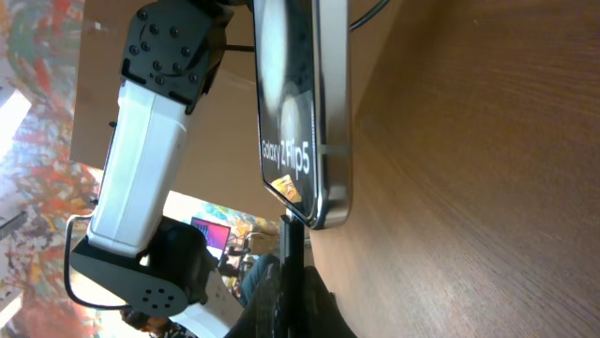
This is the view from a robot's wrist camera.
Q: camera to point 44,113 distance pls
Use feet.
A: 6.4ft
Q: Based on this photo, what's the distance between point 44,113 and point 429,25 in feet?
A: 7.6ft
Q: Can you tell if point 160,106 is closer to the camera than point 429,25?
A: yes
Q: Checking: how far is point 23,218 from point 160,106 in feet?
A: 9.3ft
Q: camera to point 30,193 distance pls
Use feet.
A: 7.2ft
